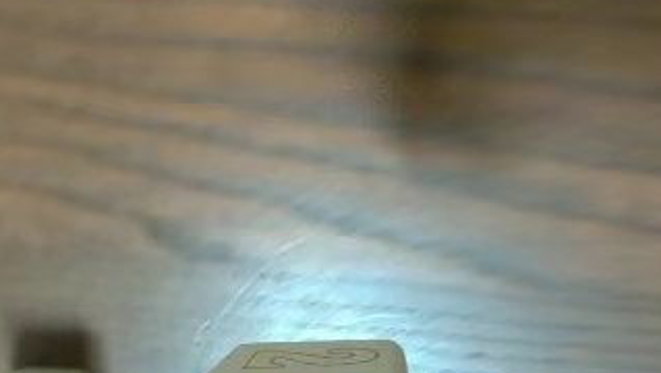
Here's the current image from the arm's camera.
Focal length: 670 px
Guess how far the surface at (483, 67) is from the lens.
Around 172 millimetres

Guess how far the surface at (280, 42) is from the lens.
Around 180 millimetres

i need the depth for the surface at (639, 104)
Around 168 millimetres

